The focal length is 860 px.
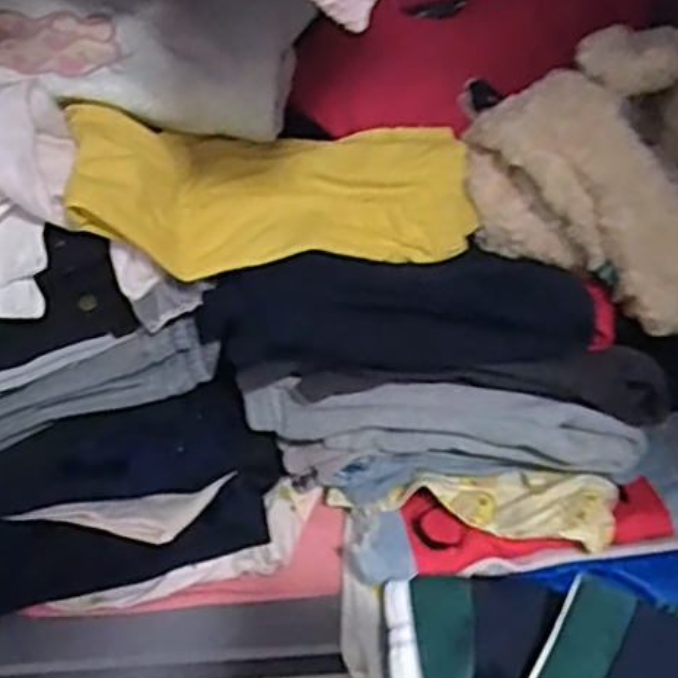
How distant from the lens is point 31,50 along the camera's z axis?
704 millimetres

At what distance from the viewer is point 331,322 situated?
0.670 meters

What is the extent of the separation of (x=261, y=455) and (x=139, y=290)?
0.216 metres

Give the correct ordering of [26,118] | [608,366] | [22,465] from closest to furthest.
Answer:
[26,118] < [608,366] < [22,465]

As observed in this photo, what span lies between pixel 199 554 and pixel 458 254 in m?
0.355

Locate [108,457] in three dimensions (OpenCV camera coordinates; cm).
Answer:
(-20.1, 10.3, 75.4)

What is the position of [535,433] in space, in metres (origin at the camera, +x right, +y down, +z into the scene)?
(0.160, 0.077, 0.698)

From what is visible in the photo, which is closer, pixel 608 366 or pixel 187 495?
pixel 608 366

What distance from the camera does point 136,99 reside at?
69.7cm

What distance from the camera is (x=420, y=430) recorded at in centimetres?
74.7

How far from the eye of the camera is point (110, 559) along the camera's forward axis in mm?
773

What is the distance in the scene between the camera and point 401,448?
763 mm

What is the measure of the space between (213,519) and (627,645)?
551mm

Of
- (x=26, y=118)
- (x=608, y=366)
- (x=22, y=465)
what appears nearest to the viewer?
(x=26, y=118)

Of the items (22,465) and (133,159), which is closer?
(133,159)

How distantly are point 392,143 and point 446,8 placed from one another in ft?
0.760

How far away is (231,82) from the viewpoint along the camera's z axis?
0.718 metres

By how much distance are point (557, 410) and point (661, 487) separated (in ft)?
0.472

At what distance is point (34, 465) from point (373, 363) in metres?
0.316

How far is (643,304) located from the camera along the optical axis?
2.224 feet

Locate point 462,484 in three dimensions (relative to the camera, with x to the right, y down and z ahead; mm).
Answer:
(113, 133, 789)

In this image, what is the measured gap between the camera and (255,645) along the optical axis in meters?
0.780
